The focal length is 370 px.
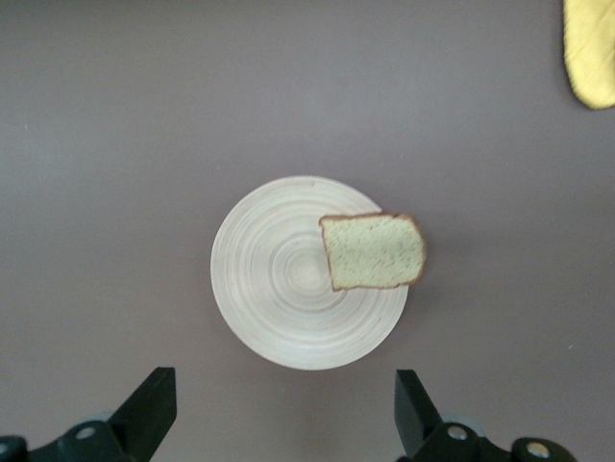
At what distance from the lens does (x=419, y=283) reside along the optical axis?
1.870ft

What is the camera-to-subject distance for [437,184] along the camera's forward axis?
0.54 metres

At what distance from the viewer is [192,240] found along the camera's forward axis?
61.0 cm

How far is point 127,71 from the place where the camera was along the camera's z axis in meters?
0.57

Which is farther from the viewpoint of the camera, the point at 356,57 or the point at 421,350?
the point at 421,350

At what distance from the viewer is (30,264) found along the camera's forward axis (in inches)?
26.04

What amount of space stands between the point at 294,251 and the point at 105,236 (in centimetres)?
32.9

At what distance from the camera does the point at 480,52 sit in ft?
1.64

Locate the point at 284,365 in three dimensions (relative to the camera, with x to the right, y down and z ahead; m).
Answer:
(-0.040, 0.205, 0.586)

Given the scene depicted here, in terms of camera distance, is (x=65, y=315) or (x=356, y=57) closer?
(x=356, y=57)

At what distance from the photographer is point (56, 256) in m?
0.65

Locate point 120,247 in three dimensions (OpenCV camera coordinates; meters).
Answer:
(-0.323, 0.021, 0.630)

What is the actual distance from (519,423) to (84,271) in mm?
768

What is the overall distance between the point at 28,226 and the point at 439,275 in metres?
0.70

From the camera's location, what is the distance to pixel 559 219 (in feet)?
1.71

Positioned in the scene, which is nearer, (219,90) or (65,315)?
(219,90)

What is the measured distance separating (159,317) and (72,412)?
28.4 cm

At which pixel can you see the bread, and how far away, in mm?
[373,253], 523 mm

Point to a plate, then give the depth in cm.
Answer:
[288,318], 59.6 cm
